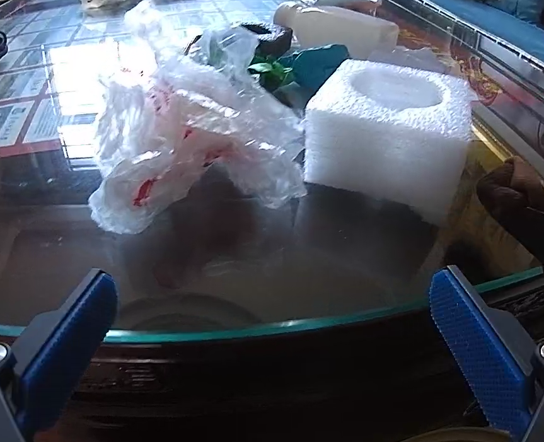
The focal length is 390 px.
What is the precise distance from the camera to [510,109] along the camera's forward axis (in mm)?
326

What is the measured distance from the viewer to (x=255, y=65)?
0.278 metres

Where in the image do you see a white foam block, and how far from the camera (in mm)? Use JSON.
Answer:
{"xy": [389, 127], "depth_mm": 173}

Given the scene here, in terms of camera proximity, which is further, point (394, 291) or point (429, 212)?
point (429, 212)

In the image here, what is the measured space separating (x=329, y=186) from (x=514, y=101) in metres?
0.278

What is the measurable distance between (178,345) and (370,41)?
0.984ft

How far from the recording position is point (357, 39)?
12.48 inches

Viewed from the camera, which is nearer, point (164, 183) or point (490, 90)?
point (164, 183)

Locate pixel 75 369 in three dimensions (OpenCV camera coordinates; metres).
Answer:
(-0.048, 0.039, 0.083)

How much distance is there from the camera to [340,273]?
0.577ft

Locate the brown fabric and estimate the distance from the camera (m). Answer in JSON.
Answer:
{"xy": [506, 184], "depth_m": 0.164}

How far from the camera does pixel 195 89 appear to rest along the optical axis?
0.575 feet

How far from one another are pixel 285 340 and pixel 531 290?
127 millimetres

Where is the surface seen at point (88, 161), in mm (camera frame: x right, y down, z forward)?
(-115, -34, 222)

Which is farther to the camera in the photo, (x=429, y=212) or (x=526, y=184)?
(x=429, y=212)

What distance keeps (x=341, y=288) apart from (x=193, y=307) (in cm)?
6.5

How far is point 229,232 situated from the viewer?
0.191 meters

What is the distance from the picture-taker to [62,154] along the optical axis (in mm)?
226

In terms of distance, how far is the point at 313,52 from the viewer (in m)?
0.294

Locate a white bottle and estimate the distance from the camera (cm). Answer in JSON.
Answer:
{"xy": [336, 26], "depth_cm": 33.2}
